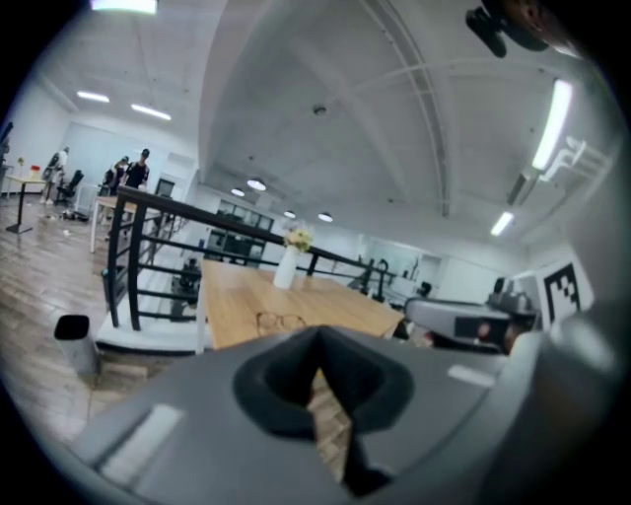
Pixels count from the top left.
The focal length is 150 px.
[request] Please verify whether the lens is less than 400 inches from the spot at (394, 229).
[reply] Yes.
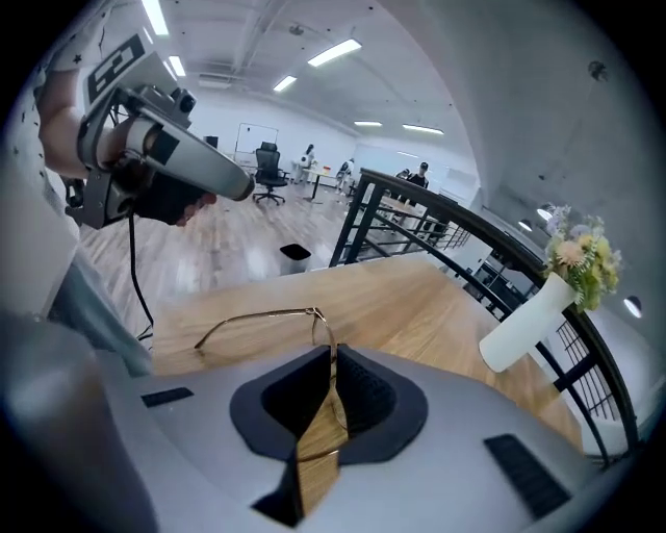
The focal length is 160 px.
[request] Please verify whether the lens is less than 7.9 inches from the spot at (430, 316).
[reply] No.
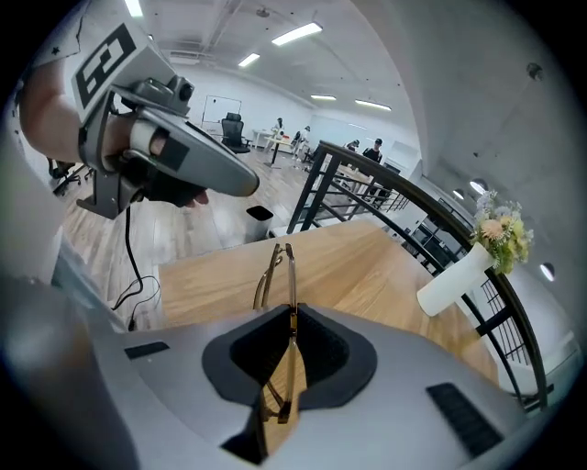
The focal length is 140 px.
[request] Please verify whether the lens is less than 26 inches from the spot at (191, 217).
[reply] No.
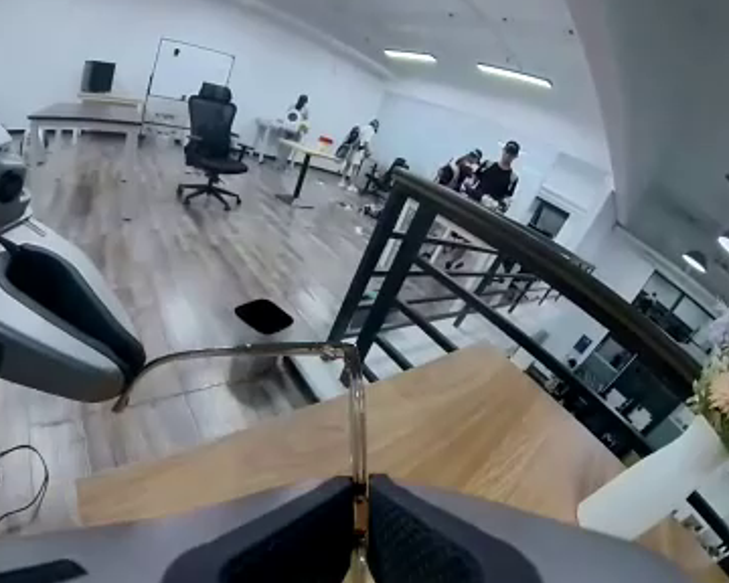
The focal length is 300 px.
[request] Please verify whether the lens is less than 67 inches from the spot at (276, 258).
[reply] No.
